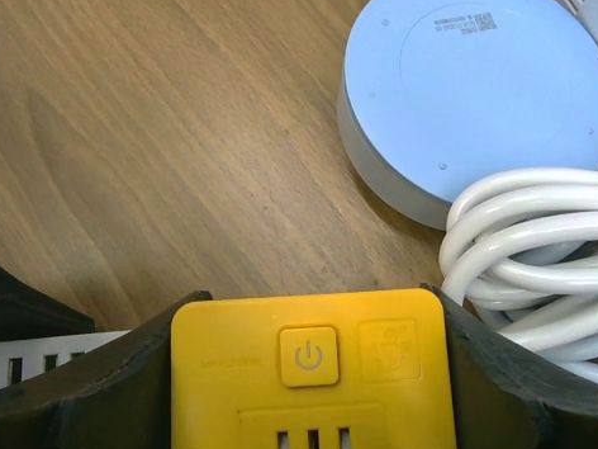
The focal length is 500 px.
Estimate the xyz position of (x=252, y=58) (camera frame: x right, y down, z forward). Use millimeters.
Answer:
(-20, -73, 226)

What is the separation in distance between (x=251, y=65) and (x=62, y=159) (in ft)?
0.302

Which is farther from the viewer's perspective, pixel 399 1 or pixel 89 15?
pixel 89 15

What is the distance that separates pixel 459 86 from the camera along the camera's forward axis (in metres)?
0.169

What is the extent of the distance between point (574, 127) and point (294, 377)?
0.419ft

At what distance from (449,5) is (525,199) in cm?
8.6

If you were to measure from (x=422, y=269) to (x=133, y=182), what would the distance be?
4.98 inches

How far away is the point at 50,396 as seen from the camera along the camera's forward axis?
80 mm

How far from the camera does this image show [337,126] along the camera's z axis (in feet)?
0.661

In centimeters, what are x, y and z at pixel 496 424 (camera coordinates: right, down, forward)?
(3.3, 3.4, 8.1)

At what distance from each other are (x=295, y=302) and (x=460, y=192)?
76mm

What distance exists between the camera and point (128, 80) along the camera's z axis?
230mm

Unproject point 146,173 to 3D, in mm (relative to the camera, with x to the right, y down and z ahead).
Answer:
(-65, -22, 219)

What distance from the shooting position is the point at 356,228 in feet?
0.665

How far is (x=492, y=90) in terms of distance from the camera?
16.8 centimetres

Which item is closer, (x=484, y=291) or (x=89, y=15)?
(x=484, y=291)

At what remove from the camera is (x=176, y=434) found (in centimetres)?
10.3

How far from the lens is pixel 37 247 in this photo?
21.6 cm

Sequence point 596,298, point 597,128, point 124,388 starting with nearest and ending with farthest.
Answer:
point 124,388
point 596,298
point 597,128

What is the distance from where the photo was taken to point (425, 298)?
0.109m

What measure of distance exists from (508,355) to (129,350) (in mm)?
74

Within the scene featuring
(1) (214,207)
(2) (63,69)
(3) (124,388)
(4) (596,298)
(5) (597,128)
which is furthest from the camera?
(2) (63,69)

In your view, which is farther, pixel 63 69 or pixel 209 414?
pixel 63 69
